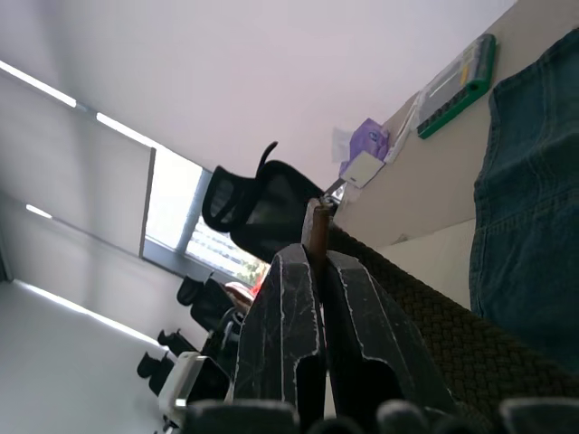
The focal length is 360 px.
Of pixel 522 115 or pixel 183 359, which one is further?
pixel 522 115

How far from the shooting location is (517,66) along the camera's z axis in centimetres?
44.9

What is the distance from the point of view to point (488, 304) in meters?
0.296

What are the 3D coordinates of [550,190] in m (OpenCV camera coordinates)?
(0.219, -0.022, 0.293)

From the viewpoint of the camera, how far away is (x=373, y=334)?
0.062m

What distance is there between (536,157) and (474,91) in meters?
0.227

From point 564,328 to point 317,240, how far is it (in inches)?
9.42

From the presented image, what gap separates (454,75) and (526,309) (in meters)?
0.436

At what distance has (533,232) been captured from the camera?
28.9cm

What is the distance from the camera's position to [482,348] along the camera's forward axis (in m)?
0.098

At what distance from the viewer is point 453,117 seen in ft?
1.790

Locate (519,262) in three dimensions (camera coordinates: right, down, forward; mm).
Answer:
(190, 38, 287)

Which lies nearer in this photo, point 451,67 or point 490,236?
point 490,236

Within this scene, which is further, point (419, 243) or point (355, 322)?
point (419, 243)

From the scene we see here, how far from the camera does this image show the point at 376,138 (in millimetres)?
770

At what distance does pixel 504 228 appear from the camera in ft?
1.062

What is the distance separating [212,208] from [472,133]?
3.235ft
